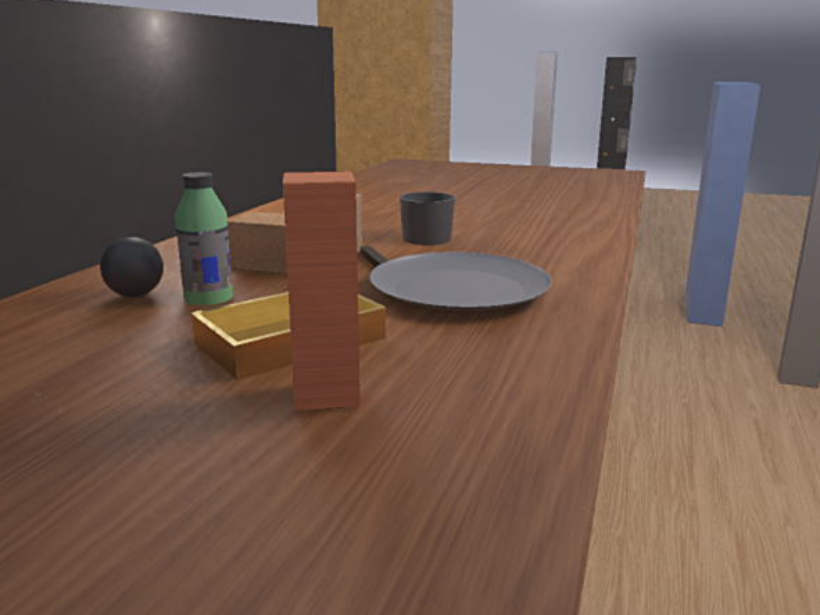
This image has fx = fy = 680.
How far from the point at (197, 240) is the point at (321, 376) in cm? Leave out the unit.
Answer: 28.2
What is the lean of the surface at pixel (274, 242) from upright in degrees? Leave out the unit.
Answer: 0
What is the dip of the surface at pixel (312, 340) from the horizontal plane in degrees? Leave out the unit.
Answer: 90
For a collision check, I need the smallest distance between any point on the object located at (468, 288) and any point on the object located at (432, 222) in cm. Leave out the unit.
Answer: 10.1
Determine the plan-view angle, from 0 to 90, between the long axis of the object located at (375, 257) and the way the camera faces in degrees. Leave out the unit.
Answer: 21
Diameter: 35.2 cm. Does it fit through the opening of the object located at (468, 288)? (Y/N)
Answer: N
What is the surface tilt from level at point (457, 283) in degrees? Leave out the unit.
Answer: 0
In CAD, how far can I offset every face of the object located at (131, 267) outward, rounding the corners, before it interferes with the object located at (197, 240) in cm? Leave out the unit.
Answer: 2.4
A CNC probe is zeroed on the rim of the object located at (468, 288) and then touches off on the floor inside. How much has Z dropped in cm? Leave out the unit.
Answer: 1.5
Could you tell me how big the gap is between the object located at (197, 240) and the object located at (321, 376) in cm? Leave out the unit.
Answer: 22.7
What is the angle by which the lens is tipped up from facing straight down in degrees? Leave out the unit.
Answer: 70
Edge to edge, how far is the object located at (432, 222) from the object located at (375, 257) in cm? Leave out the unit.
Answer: 7.5
